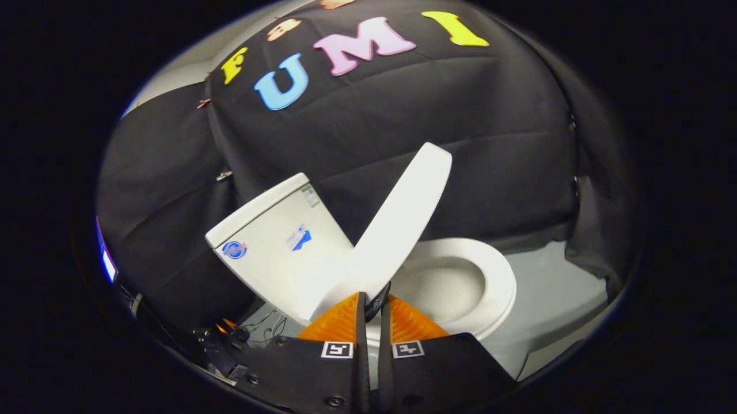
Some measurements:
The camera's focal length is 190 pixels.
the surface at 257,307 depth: 1.004m.
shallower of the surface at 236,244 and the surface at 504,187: The surface at 236,244.
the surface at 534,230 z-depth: 0.621m.
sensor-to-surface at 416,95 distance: 0.503m.
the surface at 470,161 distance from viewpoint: 0.580m.
